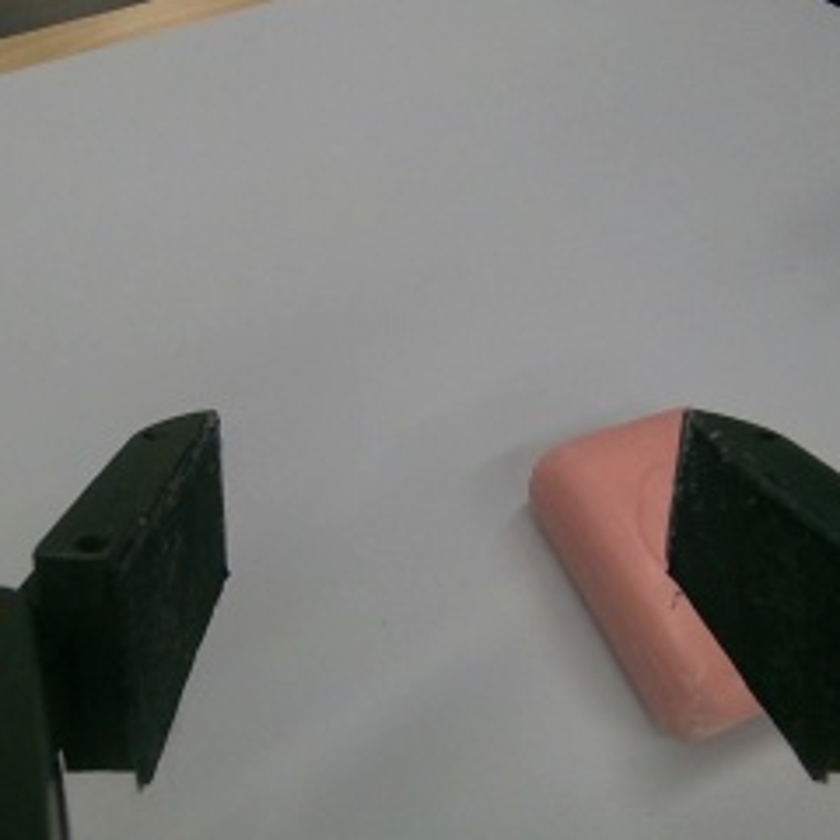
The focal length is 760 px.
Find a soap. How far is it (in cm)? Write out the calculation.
Pixel: (607, 547)
Edges: (600, 432), (679, 737)
Span in the image = √((679 - 600)² + (737 - 432)²) = 315 px
Real span ≈ 7.5 cm
Depth = focal length × real span / span in the image = 760 × 7.5 / 315 = 18.1 cm
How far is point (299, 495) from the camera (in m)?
0.218
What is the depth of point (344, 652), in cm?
19.1
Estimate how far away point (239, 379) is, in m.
0.242
